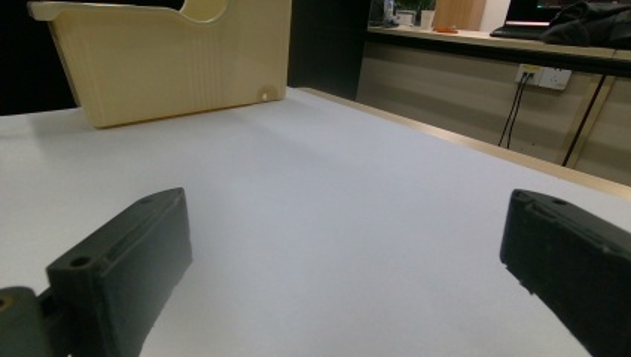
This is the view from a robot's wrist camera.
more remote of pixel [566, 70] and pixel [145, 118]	pixel [566, 70]
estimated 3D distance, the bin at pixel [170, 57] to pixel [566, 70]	1411 millimeters
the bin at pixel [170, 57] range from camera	460 millimeters
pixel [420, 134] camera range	482 millimeters
